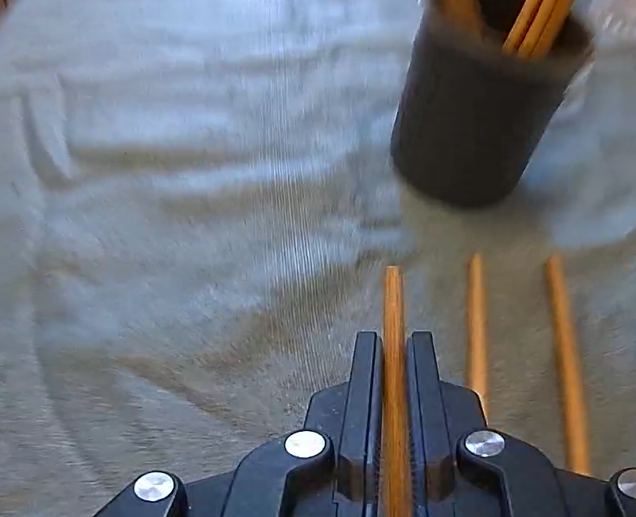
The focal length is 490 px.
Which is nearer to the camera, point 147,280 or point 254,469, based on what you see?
point 254,469

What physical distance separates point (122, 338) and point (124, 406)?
0.030 meters

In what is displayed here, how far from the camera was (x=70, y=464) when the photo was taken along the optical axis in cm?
16.7

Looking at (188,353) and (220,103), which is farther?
(220,103)

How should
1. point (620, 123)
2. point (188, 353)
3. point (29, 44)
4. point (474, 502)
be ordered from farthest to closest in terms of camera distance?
point (29, 44)
point (620, 123)
point (188, 353)
point (474, 502)

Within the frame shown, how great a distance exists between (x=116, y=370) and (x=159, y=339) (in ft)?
0.077

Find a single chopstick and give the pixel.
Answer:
(396, 406)

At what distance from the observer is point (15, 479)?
15.9 cm

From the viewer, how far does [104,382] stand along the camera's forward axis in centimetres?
18.8

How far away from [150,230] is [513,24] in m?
0.208

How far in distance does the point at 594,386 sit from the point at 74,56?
393 mm

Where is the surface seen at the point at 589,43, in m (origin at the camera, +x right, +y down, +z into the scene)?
(0.116, -0.094, 0.175)

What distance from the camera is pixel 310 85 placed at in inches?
11.72

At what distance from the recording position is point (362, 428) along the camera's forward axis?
8.5 centimetres

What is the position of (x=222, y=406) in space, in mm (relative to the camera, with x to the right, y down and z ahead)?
(-39, 58, 186)

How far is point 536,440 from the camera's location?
0.178m

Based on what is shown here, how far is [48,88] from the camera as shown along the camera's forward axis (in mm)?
291

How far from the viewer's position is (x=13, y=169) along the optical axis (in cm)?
24.9
